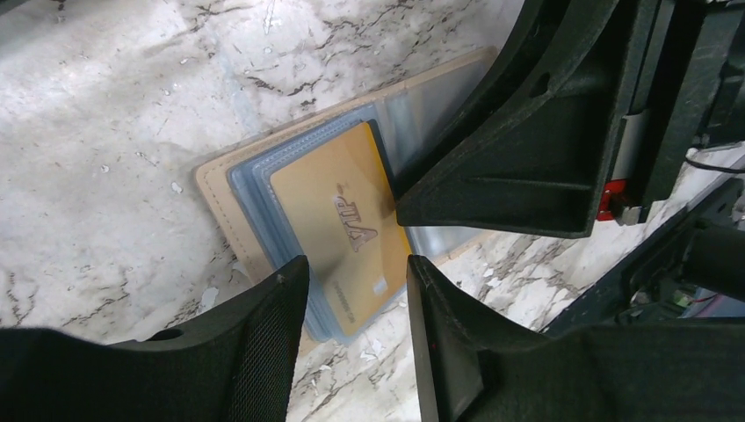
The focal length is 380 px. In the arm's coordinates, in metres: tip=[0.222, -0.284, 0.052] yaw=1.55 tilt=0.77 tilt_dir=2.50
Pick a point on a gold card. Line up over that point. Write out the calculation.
Gold card: pixel (332, 189)
Where the gripper would land: (332, 244)
Offset right in the picture: about 0.002 m
Offset up in the picture: about 0.024 m
Picture right, in the arm's axes = (cos(yaw), sin(yaw)) = (cos(1.55), sin(1.55)) = (0.021, 1.000)
Picture up, in the arm's axes = (-sin(yaw), cos(yaw)) = (-1.000, 0.021)
Move = offset right * picture right + offset up * picture up = 0.002 * (0.021, 1.000) + 0.024 * (-1.000, 0.021) = (-0.024, 0.003) m
Target = tip + move = (0.222, -0.284) + (-0.024, 0.003) = (0.198, -0.281) m
Length of the move = sqrt((-0.024)^2 + 0.003^2) = 0.024 m
Lined up before moving (within 0.02 m)? 0.024 >= 0.02, so no
